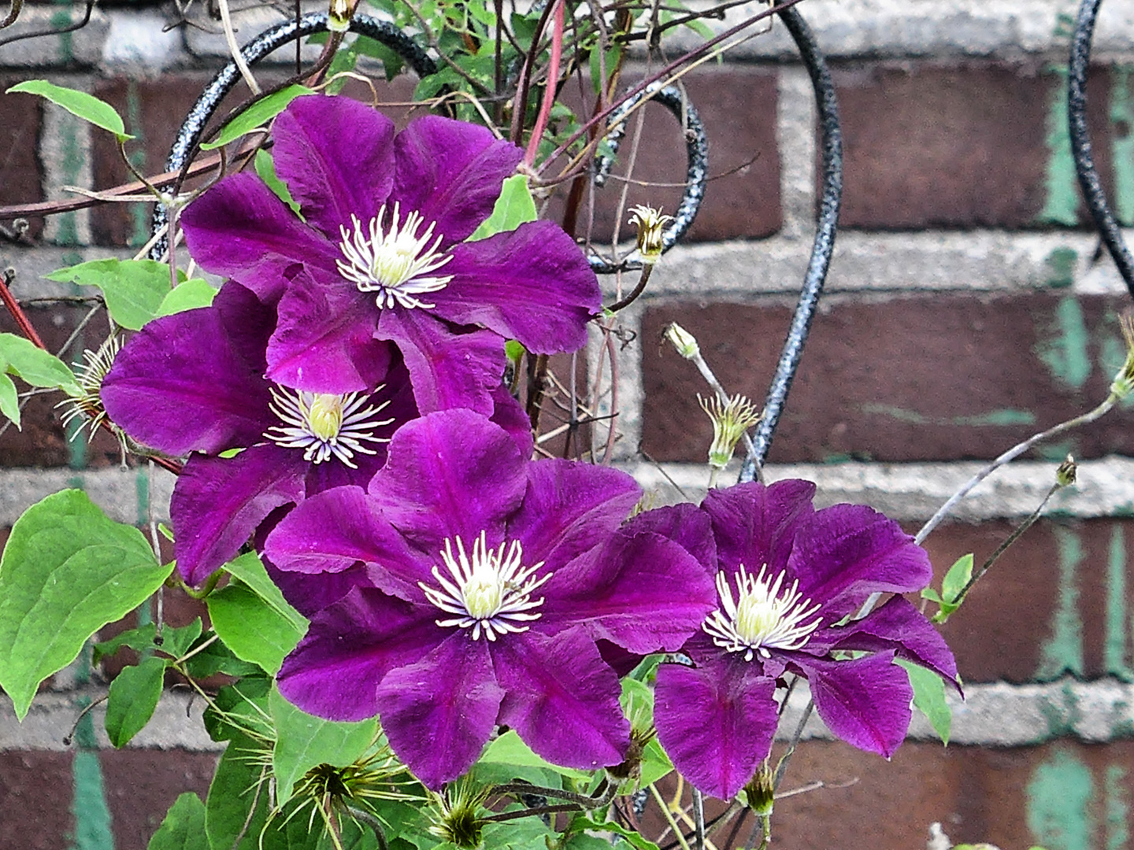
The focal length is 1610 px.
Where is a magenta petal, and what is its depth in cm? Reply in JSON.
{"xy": [194, 378], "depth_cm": 50.5}
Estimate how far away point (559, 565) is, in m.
0.512
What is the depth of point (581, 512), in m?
0.510
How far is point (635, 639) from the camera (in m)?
0.486
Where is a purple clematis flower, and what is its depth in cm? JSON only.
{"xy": [483, 597], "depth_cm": 49.9}
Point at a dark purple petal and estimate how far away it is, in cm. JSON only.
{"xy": [523, 287], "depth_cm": 52.7}
